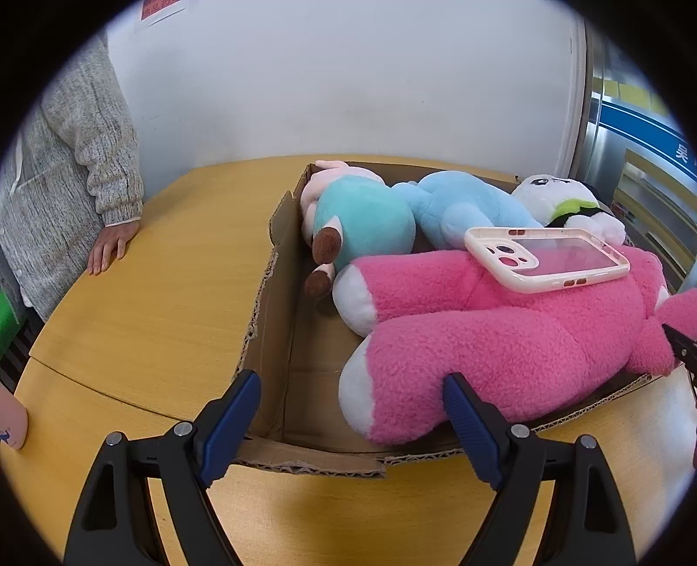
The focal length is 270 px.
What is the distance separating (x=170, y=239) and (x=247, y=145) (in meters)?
0.49

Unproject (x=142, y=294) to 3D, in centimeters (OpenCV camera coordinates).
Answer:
(-25.6, -0.6, 25.9)

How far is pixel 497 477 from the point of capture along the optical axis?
56mm

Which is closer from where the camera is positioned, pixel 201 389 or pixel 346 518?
pixel 346 518

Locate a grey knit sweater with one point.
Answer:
(74,166)

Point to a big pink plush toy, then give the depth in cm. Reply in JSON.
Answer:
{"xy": [501, 340], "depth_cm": 11.8}

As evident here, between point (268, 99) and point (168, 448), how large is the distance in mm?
822

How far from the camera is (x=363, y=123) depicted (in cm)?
63.8

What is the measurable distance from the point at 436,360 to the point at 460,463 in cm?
9.2

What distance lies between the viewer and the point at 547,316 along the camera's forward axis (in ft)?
0.41

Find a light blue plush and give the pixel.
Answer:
(462,205)

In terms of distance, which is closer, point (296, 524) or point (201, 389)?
point (296, 524)

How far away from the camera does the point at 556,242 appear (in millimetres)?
180

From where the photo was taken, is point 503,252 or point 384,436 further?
point 503,252

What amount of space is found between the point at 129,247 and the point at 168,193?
0.929 feet

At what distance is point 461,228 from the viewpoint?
0.20 m

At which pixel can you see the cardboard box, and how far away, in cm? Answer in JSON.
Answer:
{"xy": [279, 305], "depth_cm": 18.1}

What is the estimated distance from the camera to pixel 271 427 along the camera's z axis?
5.90 inches

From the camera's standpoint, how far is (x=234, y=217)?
0.40m

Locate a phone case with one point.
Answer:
[547,259]

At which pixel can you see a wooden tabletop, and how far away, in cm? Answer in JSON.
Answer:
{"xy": [144, 314], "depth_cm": 23.6}

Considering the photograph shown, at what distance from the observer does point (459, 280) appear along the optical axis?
166mm

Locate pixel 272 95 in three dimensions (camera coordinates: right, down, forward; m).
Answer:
(-0.216, -0.577, 0.568)
